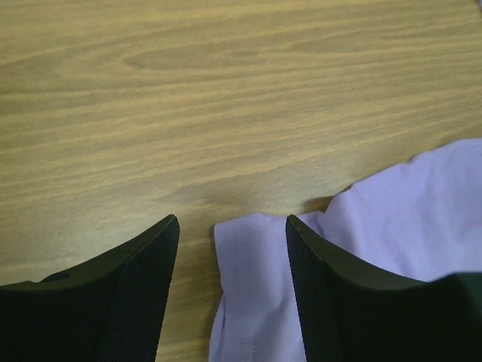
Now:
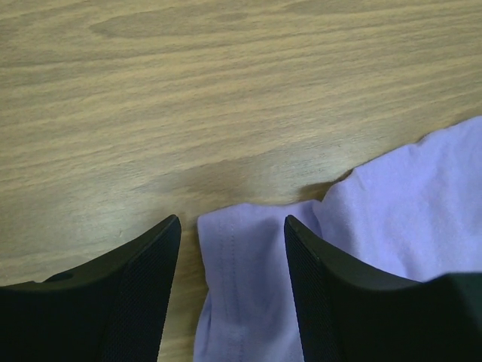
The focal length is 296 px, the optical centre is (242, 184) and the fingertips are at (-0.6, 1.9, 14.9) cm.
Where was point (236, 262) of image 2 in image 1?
[249, 265]
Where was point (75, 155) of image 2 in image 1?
[105, 169]
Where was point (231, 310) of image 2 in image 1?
[245, 311]
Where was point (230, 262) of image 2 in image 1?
[244, 266]
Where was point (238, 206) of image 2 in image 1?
[251, 215]
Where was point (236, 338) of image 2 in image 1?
[249, 337]
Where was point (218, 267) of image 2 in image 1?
[233, 271]
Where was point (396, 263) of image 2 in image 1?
[394, 268]
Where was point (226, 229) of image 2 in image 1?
[240, 236]
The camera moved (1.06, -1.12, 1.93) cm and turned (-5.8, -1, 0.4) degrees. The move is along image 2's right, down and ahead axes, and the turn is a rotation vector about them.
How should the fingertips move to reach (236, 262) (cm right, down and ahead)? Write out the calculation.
In image 1: (249, 265)
Lens distortion: small
Without the rotation = (249, 265) rotated by (5.8, 1, -0.4) degrees = (254, 234)
Parallax in y = 234 - 262 = -28 px
Pixels from centre = 234 - 184 = 50 px
Depth = (focal length × move down - pixels from centre × move ahead) / parallax = (296 × (-1.12) - 50 × 1.93) / (-28) = (-331.52 - 96.5) / (-28) = -428.02 / (-28) = 15.3 cm
Right of the camera = (x - centre x) × depth / focal length = (236 - 242) × 15.3 / 296 = -0.3 cm
Down from the camera = (y - centre y) × depth / focal length = (262 - 184) × 15.3 / 296 = 4.0 cm
Offset = (right, down, depth) - fingertips = (-0.3, 4.0, 15.3) - (-0.6, 1.9, 14.9) = (0.3, 2.1, 0.4) cm
If I closed now, would that point be between the fingertips? maybe
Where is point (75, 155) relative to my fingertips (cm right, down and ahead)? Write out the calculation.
In image 1: (105, 169)
Lens distortion: small
Without the rotation = (105, 169) rotated by (5.8, 1, -0.4) degrees = (110, 140)
Parallax in x = 110 - 75 = 35 px
Pixels from centre = 110 - 242 = -132 px
Depth = (focal length × move right - pixels from centre × move ahead) / parallax = (296 × 1.06 - (-132) × 1.93) / 35 = (313.76 - (-254.76)) / 35 = 568.52 / 35 = 16.2 cm
Right of the camera = (x - centre x) × depth / focal length = (75 - 242) × 16.2 / 296 = -9.1 cm
Down from the camera = (y - centre y) × depth / focal length = (155 - 184) × 16.2 / 296 = -1.6 cm
Offset = (right, down, depth) - fingertips = (-9.1, -1.6, 16.2) - (-0.6, 1.9, 14.9) = (-8.5, -3.5, 1.3) cm
If I closed now, would that point be between the fingertips? no
